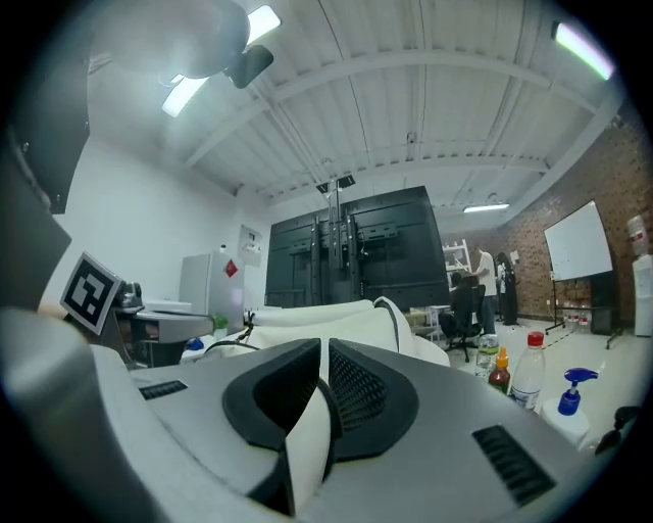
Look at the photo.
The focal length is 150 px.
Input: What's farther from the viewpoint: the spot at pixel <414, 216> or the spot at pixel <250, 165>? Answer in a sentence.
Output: Of the spot at pixel <414, 216> and the spot at pixel <250, 165>, the more remote from the camera is the spot at pixel <250, 165>.
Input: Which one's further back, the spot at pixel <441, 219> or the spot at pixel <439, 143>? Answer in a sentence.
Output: For the spot at pixel <441, 219> versus the spot at pixel <439, 143>, the deeper object is the spot at pixel <441, 219>.
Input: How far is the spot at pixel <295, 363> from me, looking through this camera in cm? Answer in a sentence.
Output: Along the camera's viewing axis, the spot at pixel <295, 363> is 8 centimetres out.
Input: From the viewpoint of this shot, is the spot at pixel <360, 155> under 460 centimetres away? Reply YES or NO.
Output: YES
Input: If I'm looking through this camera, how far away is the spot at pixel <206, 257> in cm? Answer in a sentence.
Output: The distance between the camera and the spot at pixel <206, 257> comes out to 134 centimetres.
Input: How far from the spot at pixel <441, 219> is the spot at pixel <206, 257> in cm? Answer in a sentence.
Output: The spot at pixel <441, 219> lies at a distance from the spot at pixel <206, 257> of about 479 centimetres.
